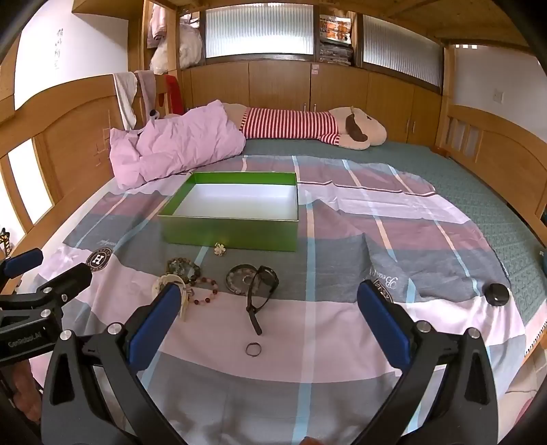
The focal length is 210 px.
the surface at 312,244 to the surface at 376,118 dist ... 1232 millimeters
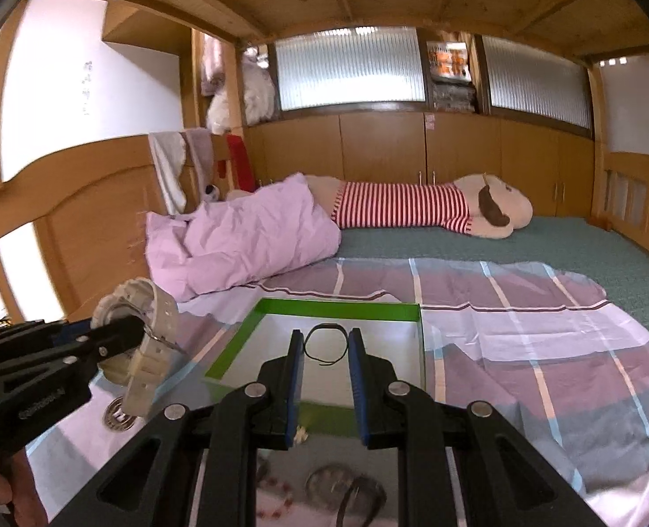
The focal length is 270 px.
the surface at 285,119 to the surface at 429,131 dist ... 668 millimeters
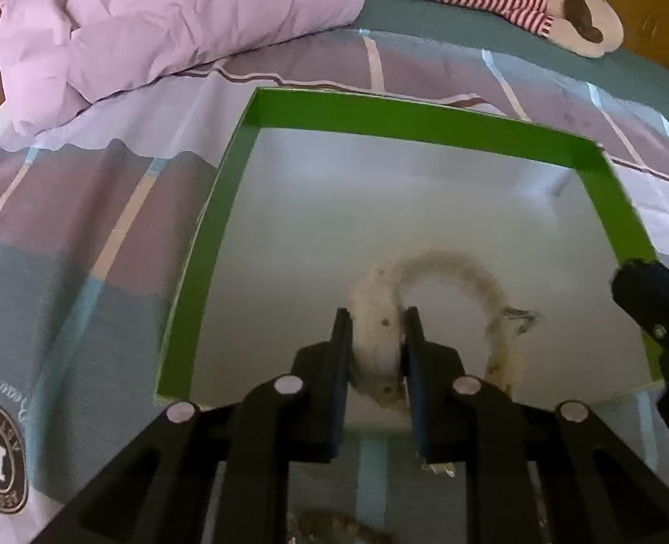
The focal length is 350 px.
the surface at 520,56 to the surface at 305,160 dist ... 505 millimeters
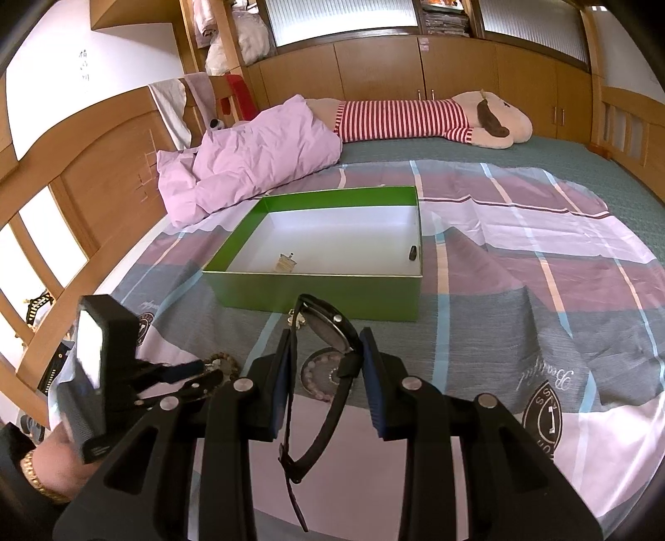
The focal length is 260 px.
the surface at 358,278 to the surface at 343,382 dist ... 148 millimeters
